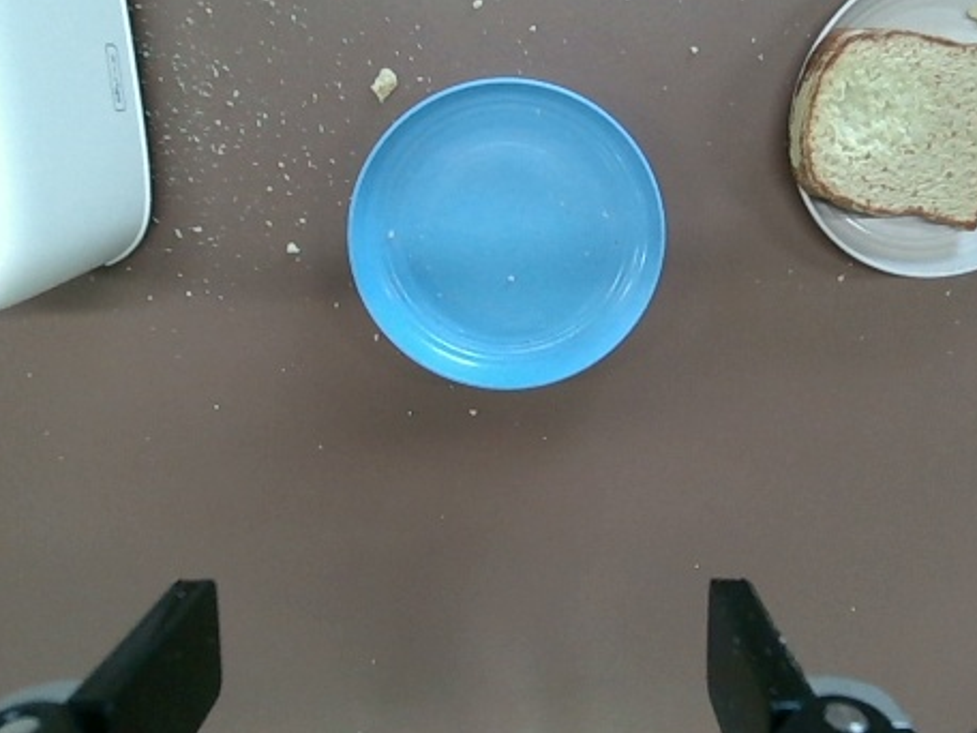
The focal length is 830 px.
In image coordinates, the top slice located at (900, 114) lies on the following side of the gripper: right.
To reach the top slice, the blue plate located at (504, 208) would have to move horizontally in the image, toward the right.
